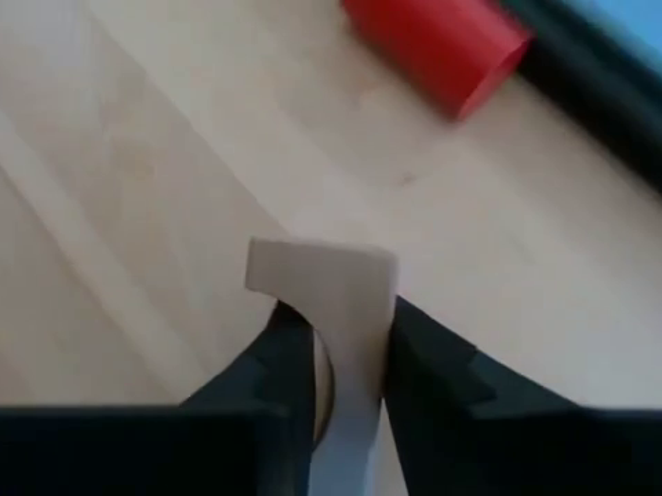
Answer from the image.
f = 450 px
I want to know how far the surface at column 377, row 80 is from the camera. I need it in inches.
6.5 inches from the camera.

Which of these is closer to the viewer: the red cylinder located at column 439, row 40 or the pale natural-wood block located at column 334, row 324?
The pale natural-wood block is closest.

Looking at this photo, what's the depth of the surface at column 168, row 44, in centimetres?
Maybe 16.7 centimetres.

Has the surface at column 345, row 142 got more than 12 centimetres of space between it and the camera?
yes

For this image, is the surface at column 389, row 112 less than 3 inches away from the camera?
no

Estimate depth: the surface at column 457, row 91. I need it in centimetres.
14.6 centimetres from the camera.

